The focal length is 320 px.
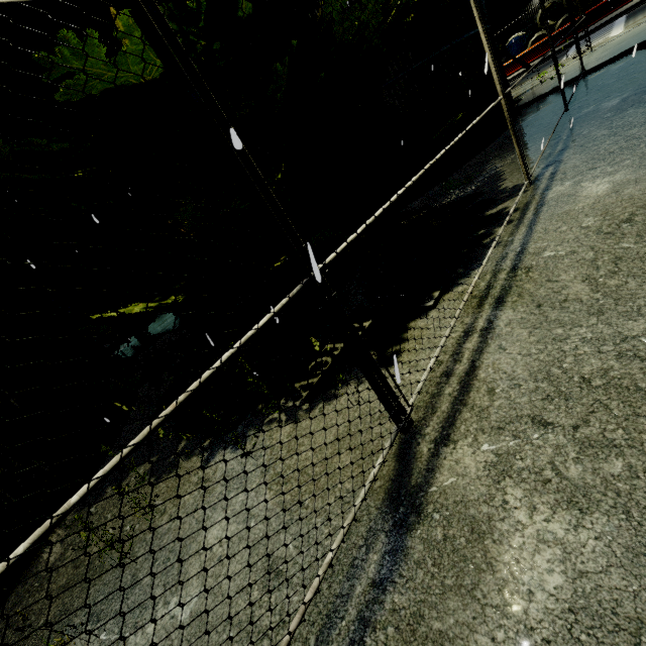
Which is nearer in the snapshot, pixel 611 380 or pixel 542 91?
pixel 611 380

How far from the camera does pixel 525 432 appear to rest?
2104 mm

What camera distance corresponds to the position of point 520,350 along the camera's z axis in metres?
2.73

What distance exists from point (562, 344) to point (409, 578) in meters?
2.08

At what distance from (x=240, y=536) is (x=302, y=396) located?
1.59m

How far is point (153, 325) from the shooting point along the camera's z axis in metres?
19.8

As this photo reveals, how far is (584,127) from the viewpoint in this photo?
650 centimetres

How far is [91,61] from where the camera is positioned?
2.86 meters

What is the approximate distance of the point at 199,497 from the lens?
337 cm

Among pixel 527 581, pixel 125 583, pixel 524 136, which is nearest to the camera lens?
pixel 527 581

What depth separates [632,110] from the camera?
19.2 feet

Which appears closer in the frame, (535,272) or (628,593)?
(628,593)

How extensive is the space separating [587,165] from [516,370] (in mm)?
4447

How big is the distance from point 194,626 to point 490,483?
7.26 feet

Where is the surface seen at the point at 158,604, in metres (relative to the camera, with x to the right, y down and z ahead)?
(-1.29, 2.20, 2.53)

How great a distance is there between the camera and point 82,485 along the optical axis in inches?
205

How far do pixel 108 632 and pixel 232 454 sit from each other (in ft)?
5.31

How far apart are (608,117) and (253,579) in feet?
30.3

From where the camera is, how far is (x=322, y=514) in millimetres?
2402

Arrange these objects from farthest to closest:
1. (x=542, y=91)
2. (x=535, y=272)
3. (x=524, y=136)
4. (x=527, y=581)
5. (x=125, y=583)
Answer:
(x=542, y=91) → (x=524, y=136) → (x=535, y=272) → (x=125, y=583) → (x=527, y=581)

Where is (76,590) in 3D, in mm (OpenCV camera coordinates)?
(-2443, 2653, 3197)

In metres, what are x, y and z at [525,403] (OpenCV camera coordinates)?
(1.44, 0.57, 2.30)

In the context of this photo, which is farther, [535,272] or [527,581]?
[535,272]
